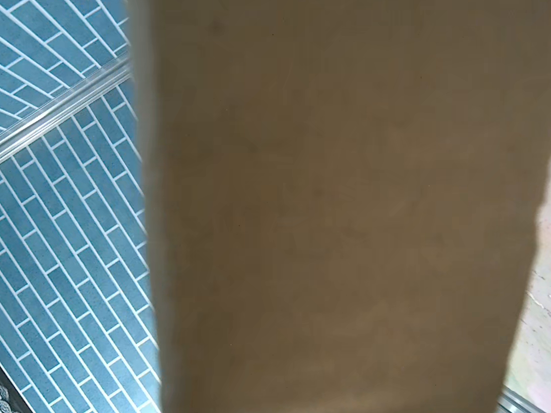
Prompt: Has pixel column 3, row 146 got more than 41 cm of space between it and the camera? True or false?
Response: true

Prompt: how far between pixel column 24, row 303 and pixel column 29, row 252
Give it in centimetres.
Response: 11.6 cm

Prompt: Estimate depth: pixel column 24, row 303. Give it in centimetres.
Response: 79.9 cm

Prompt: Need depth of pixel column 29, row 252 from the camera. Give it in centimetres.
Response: 80.3 cm

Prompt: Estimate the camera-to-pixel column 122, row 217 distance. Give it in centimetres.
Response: 81.4 cm

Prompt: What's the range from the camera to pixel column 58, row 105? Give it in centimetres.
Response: 79.9 cm

